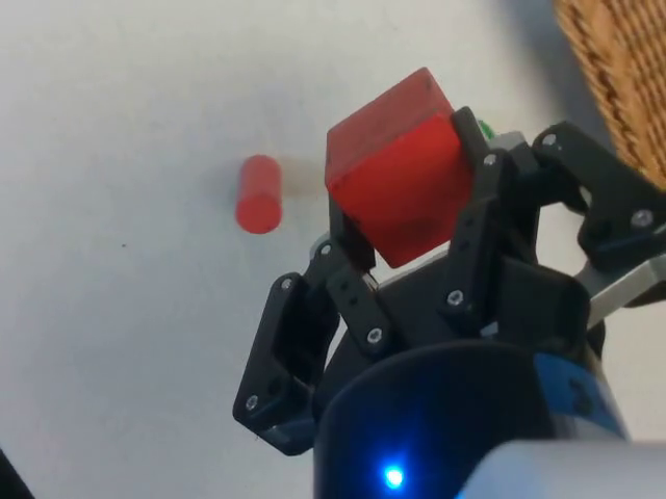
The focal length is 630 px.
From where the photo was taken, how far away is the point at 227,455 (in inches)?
23.21

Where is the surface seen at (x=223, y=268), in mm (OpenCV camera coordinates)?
(-85, 6, 478)

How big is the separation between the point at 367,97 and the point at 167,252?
184mm

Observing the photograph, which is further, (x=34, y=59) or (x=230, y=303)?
(x=230, y=303)

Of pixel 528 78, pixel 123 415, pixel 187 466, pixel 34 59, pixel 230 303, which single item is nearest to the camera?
pixel 34 59

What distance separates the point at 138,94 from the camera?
403 mm

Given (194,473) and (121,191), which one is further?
(194,473)

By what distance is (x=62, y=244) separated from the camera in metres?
0.457

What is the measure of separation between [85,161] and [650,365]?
490mm

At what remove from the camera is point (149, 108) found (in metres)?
0.408

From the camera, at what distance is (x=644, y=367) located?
1.846 feet

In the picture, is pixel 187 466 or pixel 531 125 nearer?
pixel 531 125

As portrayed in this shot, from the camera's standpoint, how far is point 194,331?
20.01 inches

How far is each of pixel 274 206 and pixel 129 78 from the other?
122 mm

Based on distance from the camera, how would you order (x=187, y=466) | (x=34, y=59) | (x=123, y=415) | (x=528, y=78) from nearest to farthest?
(x=34, y=59) < (x=528, y=78) < (x=123, y=415) < (x=187, y=466)

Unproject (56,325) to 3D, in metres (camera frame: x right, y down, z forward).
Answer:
(-0.216, 0.051, 0.495)

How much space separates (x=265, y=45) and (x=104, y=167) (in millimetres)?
137

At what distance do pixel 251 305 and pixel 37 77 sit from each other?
21.6cm

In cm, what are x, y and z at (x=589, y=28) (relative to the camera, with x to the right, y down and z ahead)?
(13.6, -12.5, 34.3)

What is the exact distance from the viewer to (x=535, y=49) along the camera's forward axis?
0.405 meters

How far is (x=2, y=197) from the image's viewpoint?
43.4cm

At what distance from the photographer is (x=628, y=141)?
1.258 ft

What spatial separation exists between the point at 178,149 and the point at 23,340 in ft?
0.689
